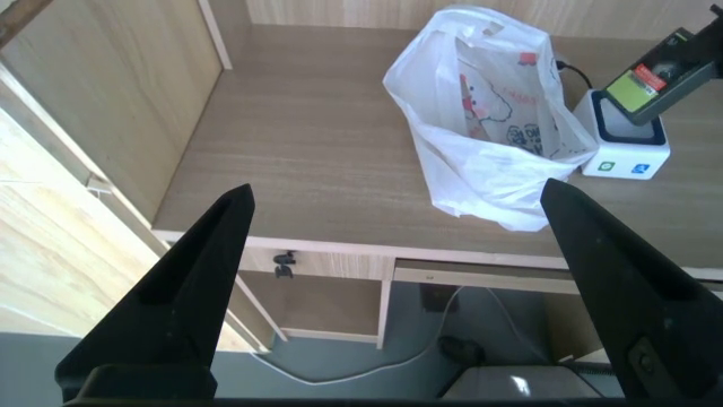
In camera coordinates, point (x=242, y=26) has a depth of 671 mm.
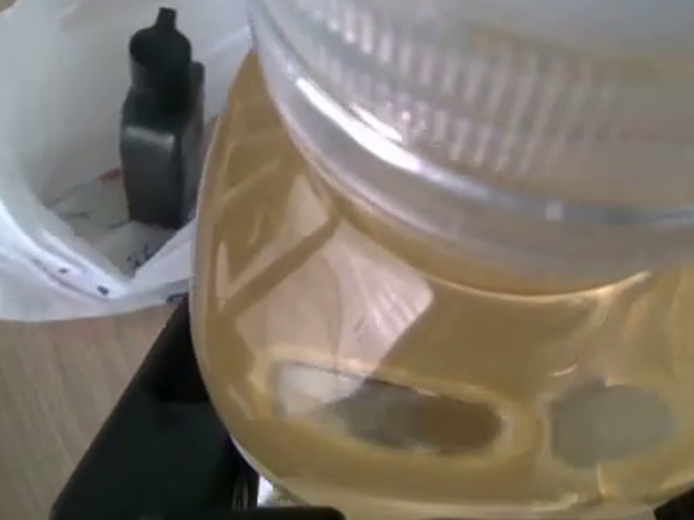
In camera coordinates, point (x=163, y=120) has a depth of 342 mm.
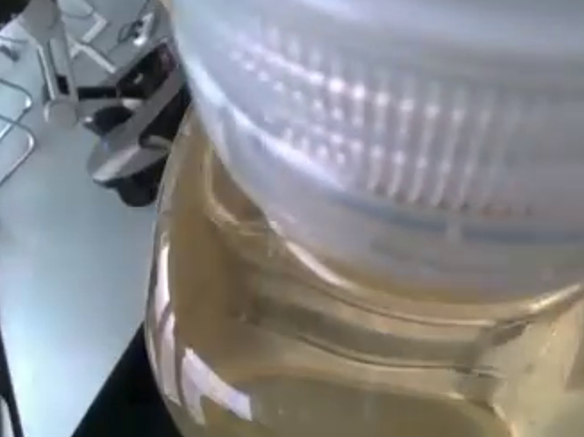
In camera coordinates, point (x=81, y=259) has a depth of 2378 mm.
